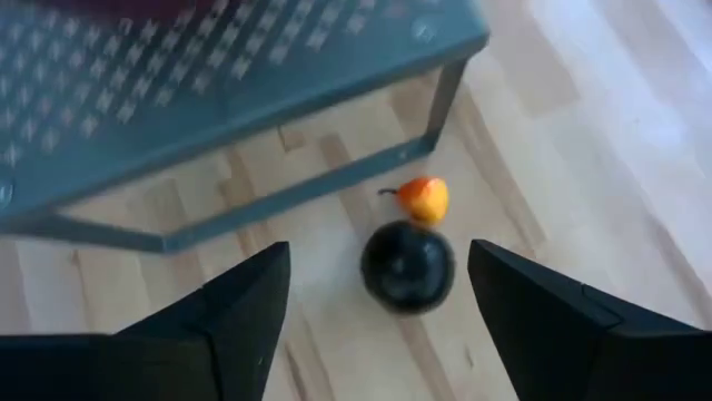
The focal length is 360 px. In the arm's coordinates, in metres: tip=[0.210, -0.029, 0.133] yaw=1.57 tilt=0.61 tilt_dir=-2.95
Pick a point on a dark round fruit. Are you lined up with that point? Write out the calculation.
Dark round fruit: at (406, 265)
Spot straight below the gripper: (397, 273)
Error right in the picture ≈ 0.005 m
Error up in the picture ≈ 0.004 m
Picture right, in the arm's axes = (cos(yaw), sin(yaw)) = (cos(1.57), sin(1.57)) = (0.001, 1.000)
Picture up, in the arm's axes = (-sin(yaw), cos(yaw)) = (-1.000, 0.001)
Move = error right × picture right + error up × picture up = 0.005 × (0.001, 1.000) + 0.004 × (-1.000, 0.001) = (-0.004, 0.005) m
Target = tip + move = (0.210, -0.029) + (-0.004, 0.005) = (0.206, -0.024) m
Length of the move = √((-0.004)² + 0.005²) = 0.006 m
Lined up (within 0.02 m)? 0.006 < 0.02, so yes
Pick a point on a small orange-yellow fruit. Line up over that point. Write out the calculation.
Small orange-yellow fruit: at (423, 199)
Spot straight below the gripper: (397, 273)
Error right in the picture ≈ 0.017 m
Error up in the picture ≈ 0.046 m
Picture right, in the arm's axes = (cos(yaw), sin(yaw)) = (cos(1.57), sin(1.57)) = (0.001, 1.000)
Picture up, in the arm's axes = (-sin(yaw), cos(yaw)) = (-1.000, 0.001)
Move = error right × picture right + error up × picture up = 0.017 × (0.001, 1.000) + 0.046 × (-1.000, 0.001) = (-0.046, 0.017) m
Target = tip + move = (0.210, -0.029) + (-0.046, 0.017) = (0.164, -0.012) m
Length of the move = √((-0.046)² + 0.017²) = 0.049 m
Lined up already (within 0.02 m)? 0.049 ≥ 0.02, so no
